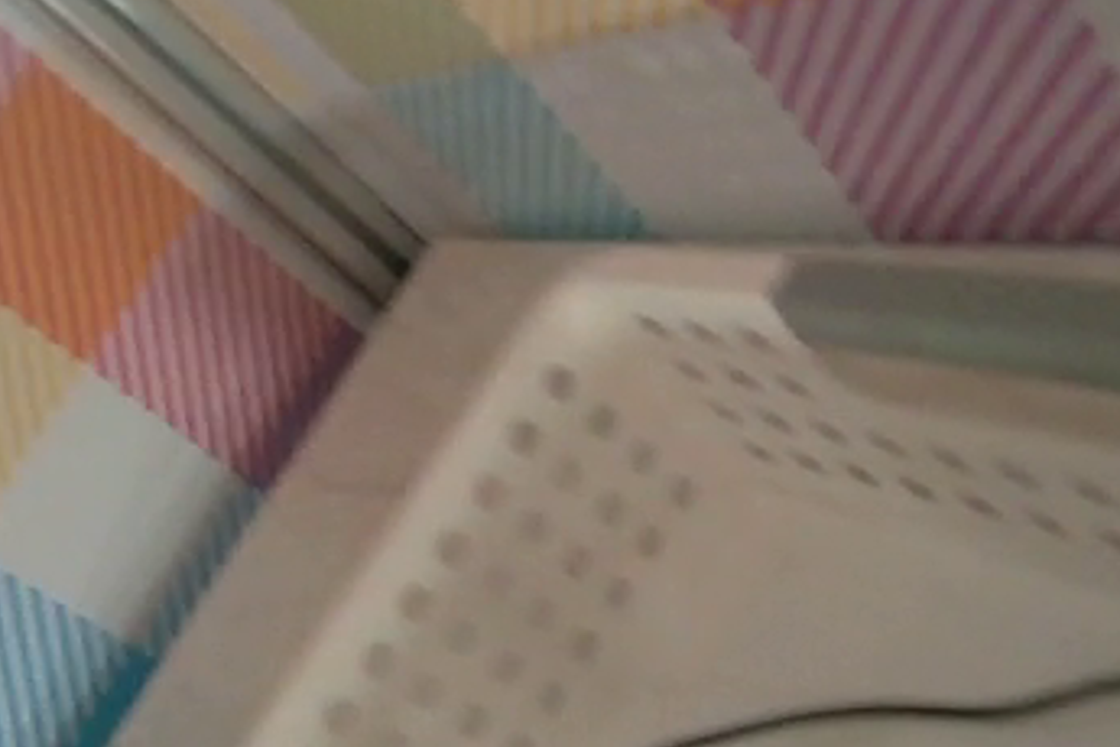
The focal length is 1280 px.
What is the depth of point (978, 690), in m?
0.251
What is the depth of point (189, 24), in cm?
49.6
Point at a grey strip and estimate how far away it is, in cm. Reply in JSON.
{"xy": [1066, 332], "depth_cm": 19.1}
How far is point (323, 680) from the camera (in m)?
0.275
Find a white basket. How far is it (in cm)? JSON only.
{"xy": [618, 498], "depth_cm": 30.2}
